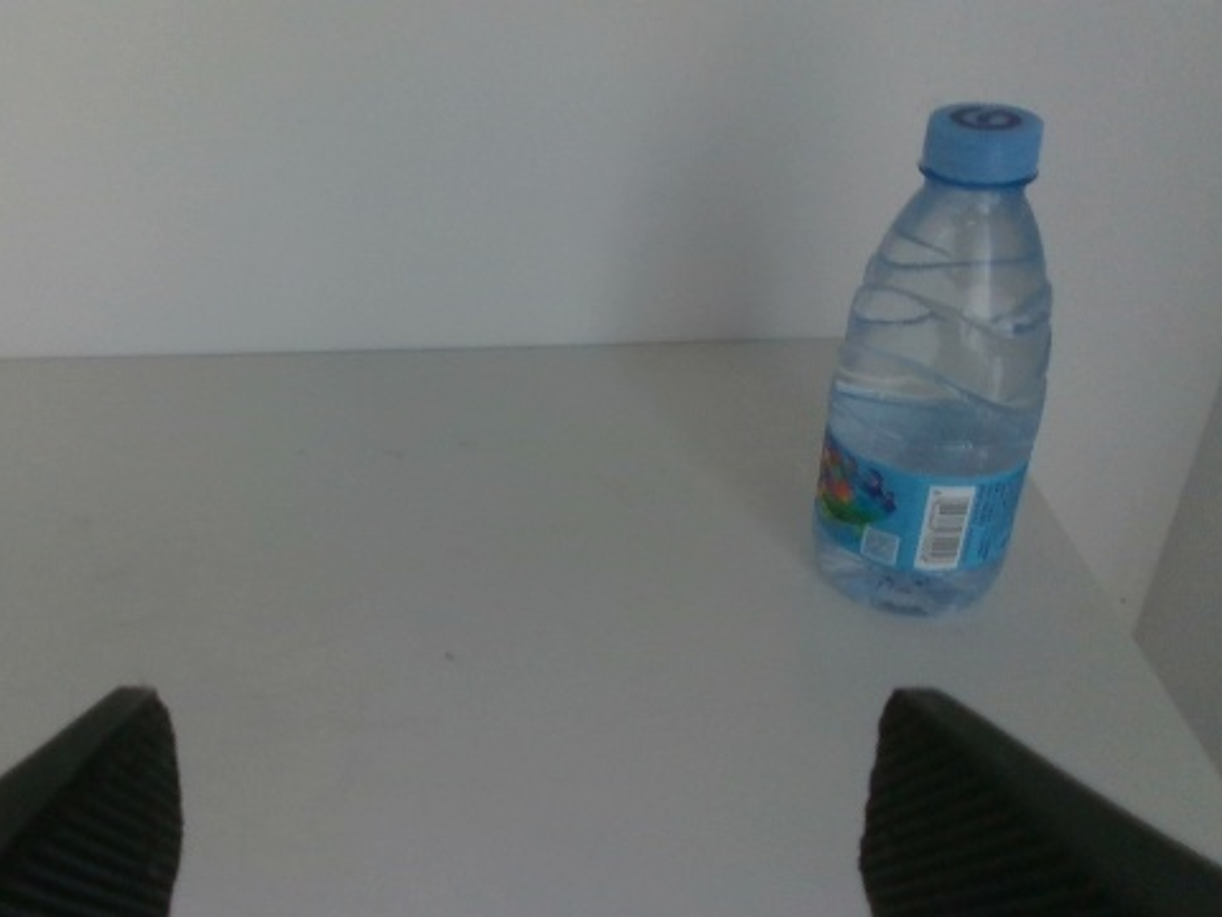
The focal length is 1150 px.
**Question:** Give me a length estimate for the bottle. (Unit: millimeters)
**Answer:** 166 mm.

